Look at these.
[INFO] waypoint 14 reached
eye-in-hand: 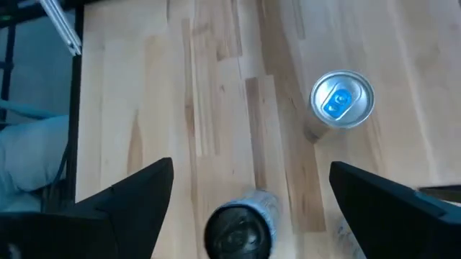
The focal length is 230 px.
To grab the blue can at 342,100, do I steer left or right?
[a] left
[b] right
b
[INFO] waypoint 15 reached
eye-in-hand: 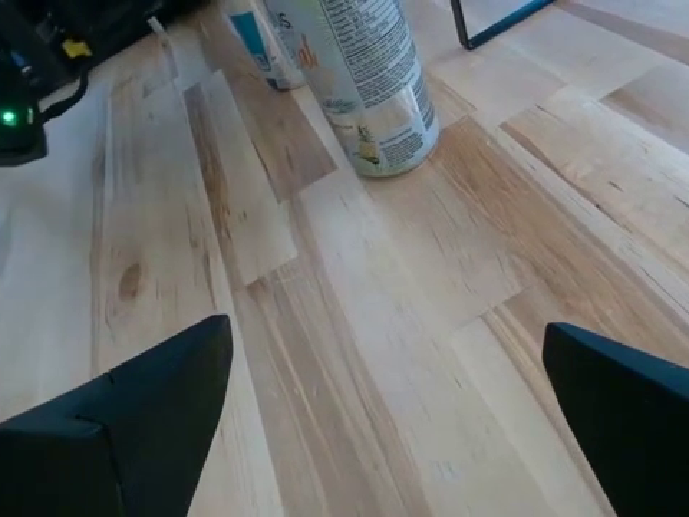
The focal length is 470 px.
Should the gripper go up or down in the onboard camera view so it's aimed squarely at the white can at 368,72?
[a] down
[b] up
b
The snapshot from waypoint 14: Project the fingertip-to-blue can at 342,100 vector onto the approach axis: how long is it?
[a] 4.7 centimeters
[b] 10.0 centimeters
b
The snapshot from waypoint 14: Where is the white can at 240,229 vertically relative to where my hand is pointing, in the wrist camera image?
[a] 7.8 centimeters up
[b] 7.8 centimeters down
b
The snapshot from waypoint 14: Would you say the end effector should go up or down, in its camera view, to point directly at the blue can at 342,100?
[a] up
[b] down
a
